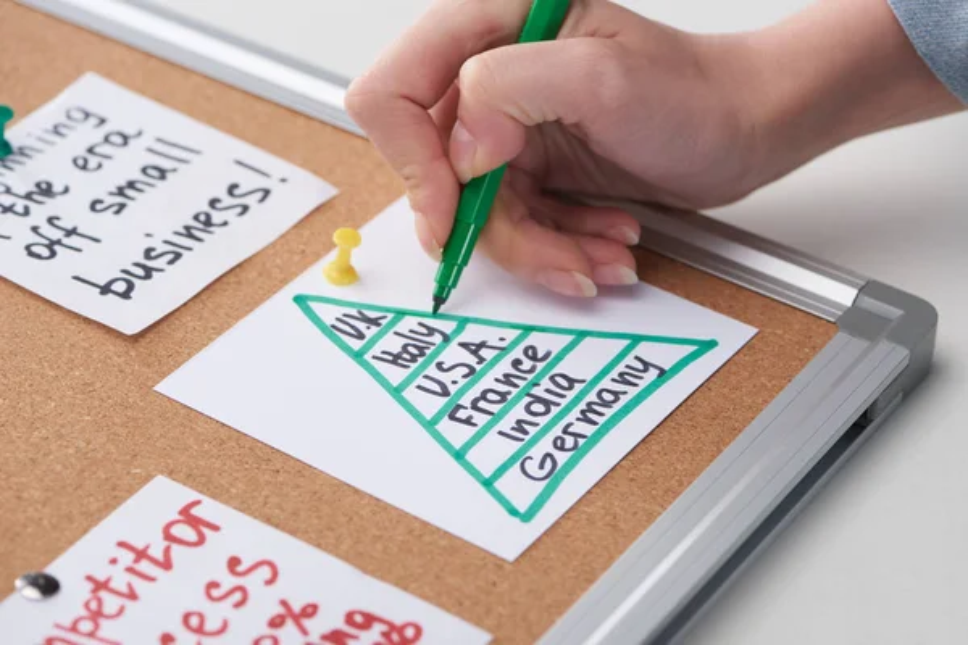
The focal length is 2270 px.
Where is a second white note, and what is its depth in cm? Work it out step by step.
Location: (458, 386)
Endpoints: (158, 386), (725, 362)
Size in the image = √((725 − 158)² + (386 − 362)²) = 568 px
Actual size ≈ 16.5 cm
Depth = focal length × actual size ÷ size in the image = 2270 × 16.5 ÷ 568 = 65.9 cm
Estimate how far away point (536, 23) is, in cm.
68.6
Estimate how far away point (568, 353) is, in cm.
67.4
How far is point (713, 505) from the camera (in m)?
0.622
